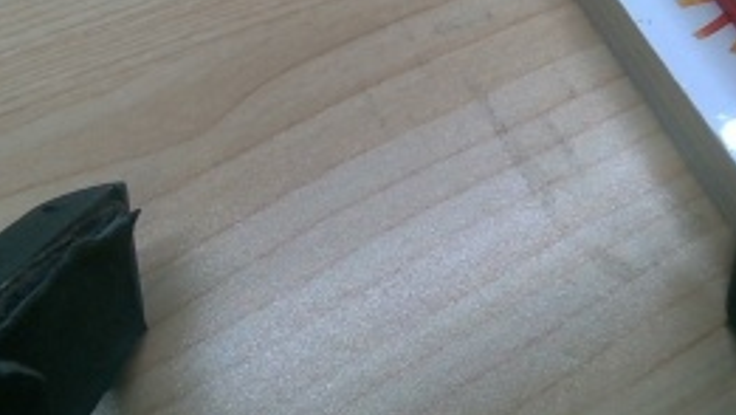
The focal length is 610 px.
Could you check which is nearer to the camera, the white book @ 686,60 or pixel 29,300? pixel 29,300
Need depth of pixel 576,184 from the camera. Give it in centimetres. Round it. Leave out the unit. 11
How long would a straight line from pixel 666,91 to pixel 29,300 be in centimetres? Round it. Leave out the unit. 10
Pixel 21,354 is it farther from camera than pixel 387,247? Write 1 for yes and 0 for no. 0
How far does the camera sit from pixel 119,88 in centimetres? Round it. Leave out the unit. 11
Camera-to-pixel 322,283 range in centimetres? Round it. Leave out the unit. 10
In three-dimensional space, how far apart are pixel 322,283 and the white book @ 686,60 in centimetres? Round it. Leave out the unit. 7
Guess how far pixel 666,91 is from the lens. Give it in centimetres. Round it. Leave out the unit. 10
